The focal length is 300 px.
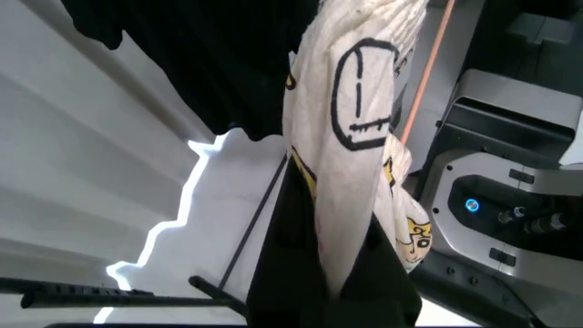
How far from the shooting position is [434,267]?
34.5 centimetres

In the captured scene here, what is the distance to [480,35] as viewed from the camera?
43.0 centimetres

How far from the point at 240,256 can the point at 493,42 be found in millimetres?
1011

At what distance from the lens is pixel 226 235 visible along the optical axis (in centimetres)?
117.9

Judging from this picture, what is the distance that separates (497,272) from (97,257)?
1.202 metres

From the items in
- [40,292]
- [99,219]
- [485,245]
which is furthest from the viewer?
[99,219]

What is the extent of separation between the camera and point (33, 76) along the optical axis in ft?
2.376

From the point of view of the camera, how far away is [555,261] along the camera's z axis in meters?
0.301

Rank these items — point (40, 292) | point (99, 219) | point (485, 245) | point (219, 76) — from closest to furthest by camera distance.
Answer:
1. point (485, 245)
2. point (40, 292)
3. point (219, 76)
4. point (99, 219)

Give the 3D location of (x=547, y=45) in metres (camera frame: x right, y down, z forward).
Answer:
(0.357, -0.169, 0.407)

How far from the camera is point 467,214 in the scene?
0.359 m

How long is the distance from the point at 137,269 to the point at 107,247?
16.3 cm

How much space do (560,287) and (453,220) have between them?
108mm

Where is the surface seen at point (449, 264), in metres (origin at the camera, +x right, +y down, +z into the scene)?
(0.187, 0.116, 0.346)

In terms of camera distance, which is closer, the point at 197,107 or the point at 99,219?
the point at 197,107

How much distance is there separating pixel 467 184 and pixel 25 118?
3.224 ft

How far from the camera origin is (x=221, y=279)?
1.108 m

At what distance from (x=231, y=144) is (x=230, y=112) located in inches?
22.43

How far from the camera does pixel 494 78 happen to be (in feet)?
1.300

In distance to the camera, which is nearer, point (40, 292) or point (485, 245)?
point (485, 245)

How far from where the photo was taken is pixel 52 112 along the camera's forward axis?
0.786 m

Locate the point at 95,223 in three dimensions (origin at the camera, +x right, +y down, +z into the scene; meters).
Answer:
(-0.674, 0.197, 1.007)

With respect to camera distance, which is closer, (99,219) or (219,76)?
(219,76)
